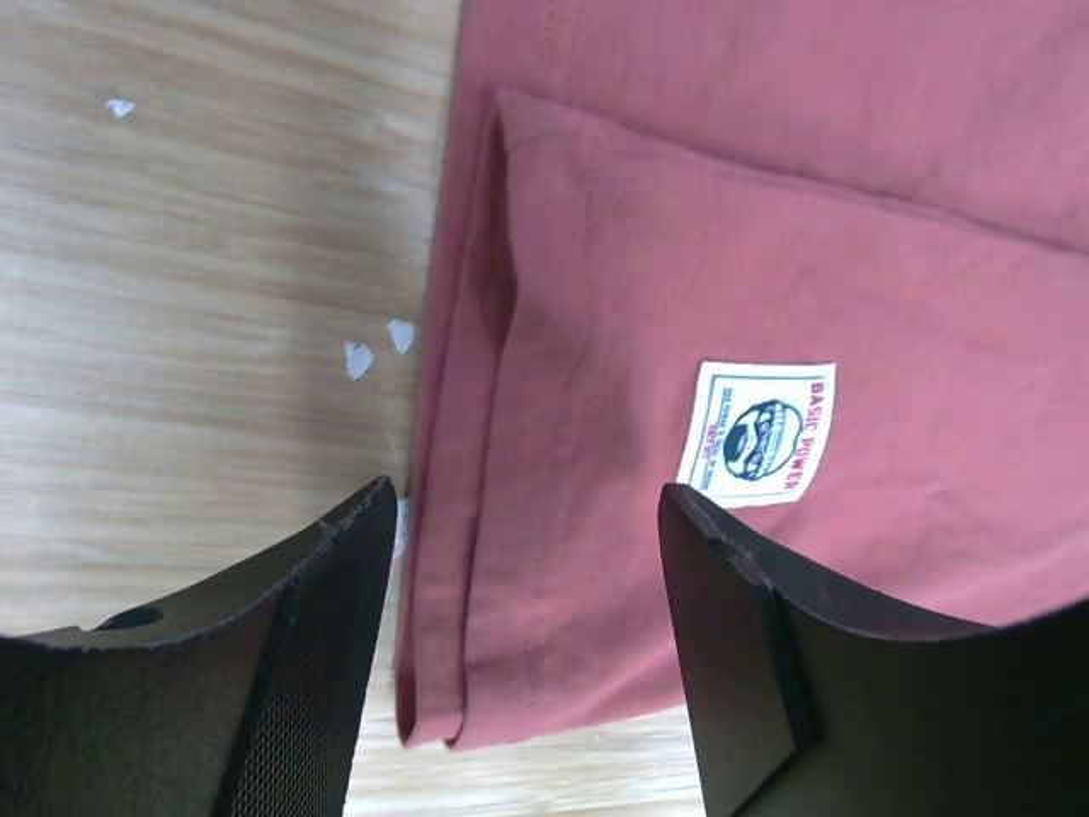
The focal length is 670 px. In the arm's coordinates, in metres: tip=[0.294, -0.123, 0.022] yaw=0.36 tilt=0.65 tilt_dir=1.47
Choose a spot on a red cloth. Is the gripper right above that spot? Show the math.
Red cloth: at (878, 213)
Where the gripper would land: (517, 477)
Gap right in the picture ≈ 0.096 m
Gap up in the picture ≈ 0.060 m
Picture right, in the arm's axes = (cos(yaw), sin(yaw)) = (cos(0.36), sin(0.36)) = (0.936, 0.352)
Picture up, in the arm's axes = (-sin(yaw), cos(yaw)) = (-0.352, 0.936)
Move = gap right * picture right + gap up * picture up = 0.096 * (0.936, 0.352) + 0.060 * (-0.352, 0.936) = (0.069, 0.090) m
New position = tip + move = (0.294, -0.123) + (0.069, 0.090) = (0.363, -0.033) m
Length of the move = sqrt(0.069^2 + 0.090^2) = 0.113 m
Lined up (within 0.02 m)? 0.113 >= 0.02, so no
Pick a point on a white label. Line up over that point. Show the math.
White label: at (761, 417)
Where the gripper would land: (517, 477)
Gap right in the picture ≈ 0.066 m
Gap up in the picture ≈ 0.008 m
Picture right, in the arm's axes = (cos(yaw), sin(yaw)) = (cos(0.36), sin(0.36)) = (0.936, 0.352)
Picture up, in the arm's axes = (-sin(yaw), cos(yaw)) = (-0.352, 0.936)
Move = gap right * picture right + gap up * picture up = 0.066 * (0.936, 0.352) + 0.008 * (-0.352, 0.936) = (0.059, 0.031) m
New position = tip + move = (0.294, -0.123) + (0.059, 0.031) = (0.353, -0.092) m
Length of the move = sqrt(0.059^2 + 0.031^2) = 0.067 m
Lined up before moving (within 0.02 m)? 0.067 >= 0.02, so no
